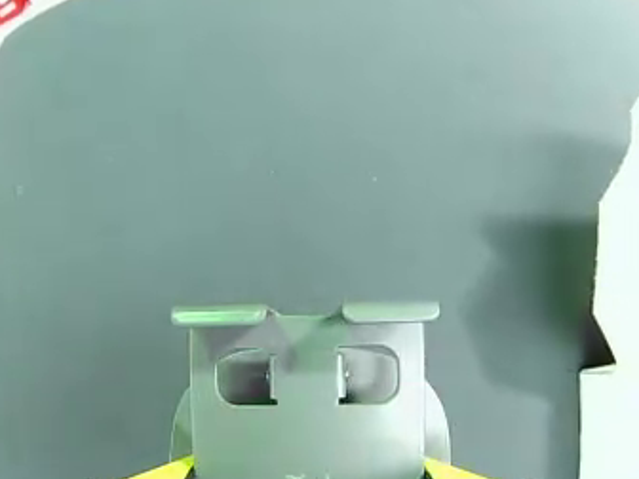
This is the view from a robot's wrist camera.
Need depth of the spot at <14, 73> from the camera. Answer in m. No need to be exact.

Around 0.30 m

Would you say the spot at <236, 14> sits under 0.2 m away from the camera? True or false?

False

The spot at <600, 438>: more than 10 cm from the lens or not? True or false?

True

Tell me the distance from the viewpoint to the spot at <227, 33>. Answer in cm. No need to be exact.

Around 30 cm

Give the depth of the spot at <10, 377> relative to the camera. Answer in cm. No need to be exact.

Around 23 cm

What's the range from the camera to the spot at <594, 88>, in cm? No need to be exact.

Around 30 cm

